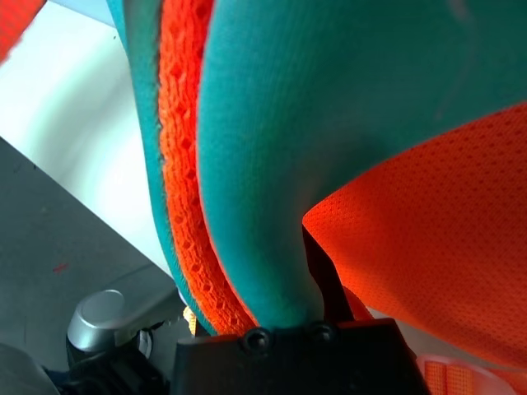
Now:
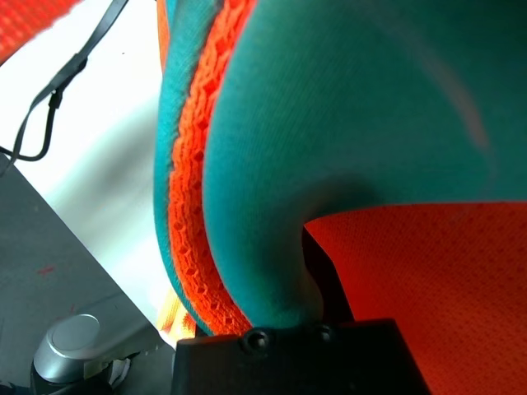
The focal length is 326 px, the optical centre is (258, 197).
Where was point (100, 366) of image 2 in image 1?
[130, 335]
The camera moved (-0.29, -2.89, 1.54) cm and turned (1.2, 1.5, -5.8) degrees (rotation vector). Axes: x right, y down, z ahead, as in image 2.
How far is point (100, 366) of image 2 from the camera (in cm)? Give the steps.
Same point in image 1: (130, 335)
Lens distortion: small
Corrected for the turn = (130, 335) rotated by (-1.2, -1.5, 5.8) degrees = (105, 330)
Parallax in y = 330 − 366 = -36 px
Pixels from centre = 330 − 197 = 133 px
Depth = (focal length × move down − pixels from centre × move ahead) / parallax = (326 × (-2.89) − 133 × 1.54) / (-36) = (-942.14 − 204.82) / (-36) = -1146.96 / (-36) = 31.9 cm
